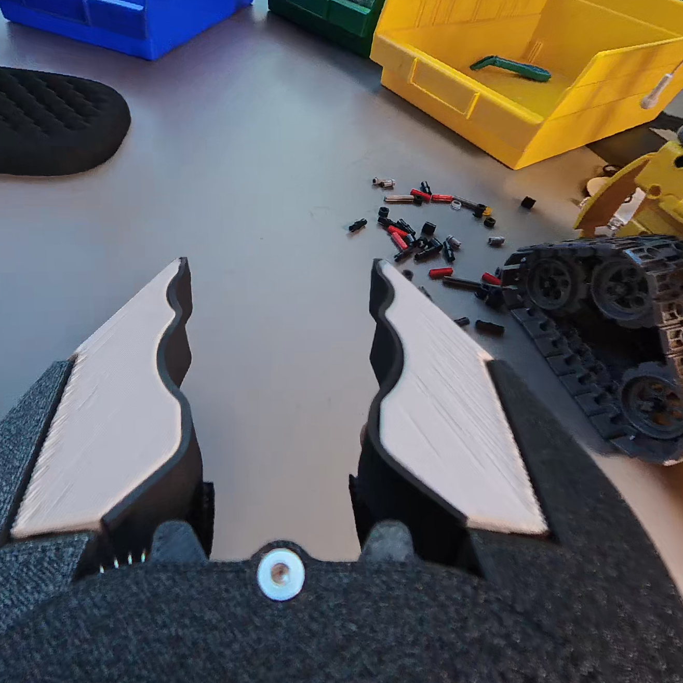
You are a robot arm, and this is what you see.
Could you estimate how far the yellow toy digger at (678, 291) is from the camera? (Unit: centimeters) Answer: 20 centimeters
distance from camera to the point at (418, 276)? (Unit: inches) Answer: 11 inches
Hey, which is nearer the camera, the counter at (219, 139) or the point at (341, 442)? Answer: The point at (341, 442)
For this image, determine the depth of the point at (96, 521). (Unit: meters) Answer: 0.06 meters
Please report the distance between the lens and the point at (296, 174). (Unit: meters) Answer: 0.32 meters
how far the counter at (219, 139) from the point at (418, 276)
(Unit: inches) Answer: 8 inches
